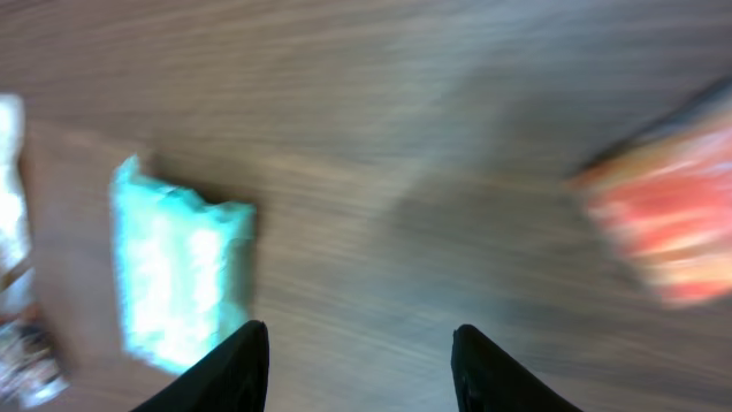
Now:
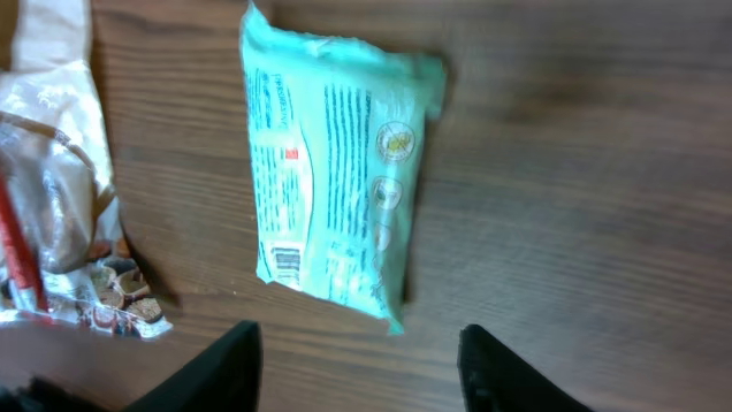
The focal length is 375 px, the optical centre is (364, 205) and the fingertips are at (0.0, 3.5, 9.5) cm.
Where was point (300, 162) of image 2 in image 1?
[151, 269]
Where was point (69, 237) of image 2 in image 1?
out of view
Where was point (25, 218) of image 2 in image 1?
out of view
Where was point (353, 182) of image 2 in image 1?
[187, 285]
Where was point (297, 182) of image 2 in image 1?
[149, 282]
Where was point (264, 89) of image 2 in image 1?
[123, 219]
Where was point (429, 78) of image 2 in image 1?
[232, 220]
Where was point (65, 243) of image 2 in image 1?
out of view
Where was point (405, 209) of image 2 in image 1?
[232, 302]
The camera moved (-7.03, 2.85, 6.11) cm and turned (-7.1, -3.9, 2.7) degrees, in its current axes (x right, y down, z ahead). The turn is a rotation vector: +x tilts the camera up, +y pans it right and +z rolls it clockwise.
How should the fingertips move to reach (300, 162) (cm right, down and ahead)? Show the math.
Same point in image 1: (151, 269)
Lens distortion: small
With the camera's turn undone = (151, 269) rotated by (7.1, 3.9, -2.7) degrees = (188, 229)
Parallax in x = 188 - 300 = -112 px
Pixels from centre = 188 - 364 = -176 px
Depth = (focal length * move right - pixels from centre * move ahead) / parallax = (375 * (-7.03) - (-176) * 6.11) / (-112) = (-2636.25 - (-1075.36)) / (-112) = -1560.89 / (-112) = 13.9 cm
Right of the camera = (x - centre x) * depth / focal length = (300 - 364) * 13.9 / 375 = -2.4 cm
Down from the camera = (y - centre y) * depth / focal length = (162 - 205) * 13.9 / 375 = -1.6 cm
Offset = (right, down, depth) - fingertips = (-2.4, -1.6, 13.9) - (0.0, 3.5, 9.5) = (-2.4, -5.1, 4.4) cm
Is that point where the fingertips would close? no
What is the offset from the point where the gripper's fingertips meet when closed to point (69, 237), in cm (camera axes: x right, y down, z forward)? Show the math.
Same point in image 1: out of view, so can't triangulate
Estimated depth ~ 21.8 cm
Right of the camera ~ -17.4 cm
Down from the camera ~ 1.9 cm
Offset = (right, down, depth) - fingertips = (-17.4, 1.9, 21.8) - (0.0, 3.5, 9.5) = (-17.4, -1.6, 12.3) cm
Is that point where the fingertips would close? no
